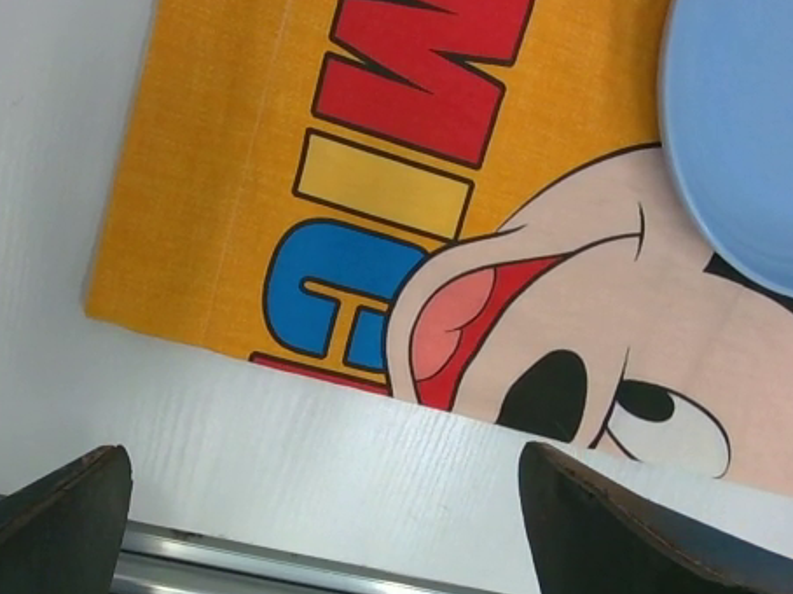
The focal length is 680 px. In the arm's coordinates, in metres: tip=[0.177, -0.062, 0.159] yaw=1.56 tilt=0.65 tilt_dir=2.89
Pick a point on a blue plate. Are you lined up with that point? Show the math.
Blue plate: at (765, 56)
Spot straight below the gripper: (266, 337)
Offset right in the image: about 0.212 m
Offset up in the image: about 0.112 m
Image right, in the arm's axes = (cos(yaw), sin(yaw)) = (cos(1.56), sin(1.56)) = (0.011, 1.000)
Image up, in the arm's axes = (-sin(yaw), cos(yaw)) = (-1.000, 0.011)
Move = offset right * image right + offset up * image up = 0.212 * (0.011, 1.000) + 0.112 * (-1.000, 0.011) = (-0.110, 0.213) m
Target = tip + move = (0.177, -0.062) + (-0.110, 0.213) = (0.067, 0.151) m
Distance to move = sqrt((-0.110)^2 + 0.213^2) = 0.240 m
Lined up (within 0.02 m)? 0.240 >= 0.02, so no
